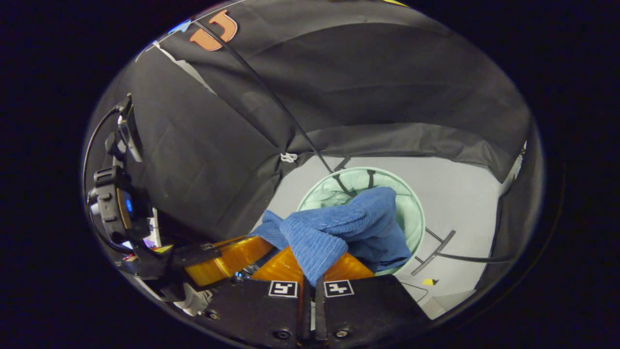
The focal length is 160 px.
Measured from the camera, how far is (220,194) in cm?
102.9

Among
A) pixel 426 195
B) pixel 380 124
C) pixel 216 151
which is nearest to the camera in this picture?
pixel 426 195

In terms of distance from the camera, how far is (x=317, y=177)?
0.92m

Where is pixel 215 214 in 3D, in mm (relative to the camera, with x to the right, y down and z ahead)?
(-734, 314, 1005)

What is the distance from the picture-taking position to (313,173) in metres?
0.95

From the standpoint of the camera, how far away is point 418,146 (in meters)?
0.60

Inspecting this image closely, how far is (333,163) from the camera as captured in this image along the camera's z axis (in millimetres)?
873

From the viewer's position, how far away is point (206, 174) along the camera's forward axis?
0.86 metres

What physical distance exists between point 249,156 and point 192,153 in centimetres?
38.5

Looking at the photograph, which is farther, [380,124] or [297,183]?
[297,183]

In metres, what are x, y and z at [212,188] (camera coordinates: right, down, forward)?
(-0.702, 0.081, 0.956)

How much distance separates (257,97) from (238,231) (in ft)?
3.87

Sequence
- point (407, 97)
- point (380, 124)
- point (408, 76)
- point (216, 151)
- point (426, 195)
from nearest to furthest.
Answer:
1. point (408, 76)
2. point (407, 97)
3. point (426, 195)
4. point (380, 124)
5. point (216, 151)

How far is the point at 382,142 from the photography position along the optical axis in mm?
700

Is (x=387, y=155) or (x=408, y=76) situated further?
(x=387, y=155)

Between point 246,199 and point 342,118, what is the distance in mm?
947

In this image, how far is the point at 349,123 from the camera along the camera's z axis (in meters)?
0.72

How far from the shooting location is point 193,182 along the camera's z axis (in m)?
0.84

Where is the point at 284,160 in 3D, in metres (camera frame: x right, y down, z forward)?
(-0.184, -0.141, 1.047)

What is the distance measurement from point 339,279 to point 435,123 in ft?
2.59

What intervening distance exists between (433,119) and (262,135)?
989mm

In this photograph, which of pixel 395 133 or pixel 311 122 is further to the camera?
pixel 311 122

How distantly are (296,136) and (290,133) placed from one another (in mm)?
47
